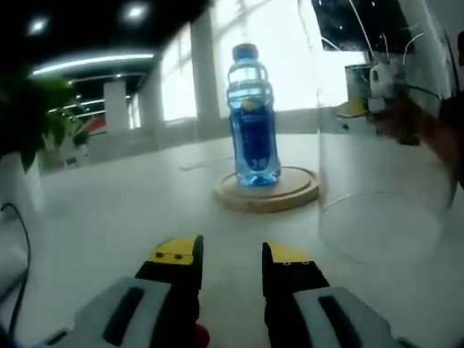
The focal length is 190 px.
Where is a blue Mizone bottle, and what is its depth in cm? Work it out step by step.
Location: (253, 115)
Edges: (229, 117), (274, 112)
Apparent span = √((274 - 229)² + (117 - 112)²) = 45 px
Physical span ≈ 6.4 cm
Distance from the camera = focal length × physical span / apparent span = 190 × 6.4 / 45 = 27.0 cm
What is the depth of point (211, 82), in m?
2.53
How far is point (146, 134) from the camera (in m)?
1.09
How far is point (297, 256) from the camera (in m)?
0.09
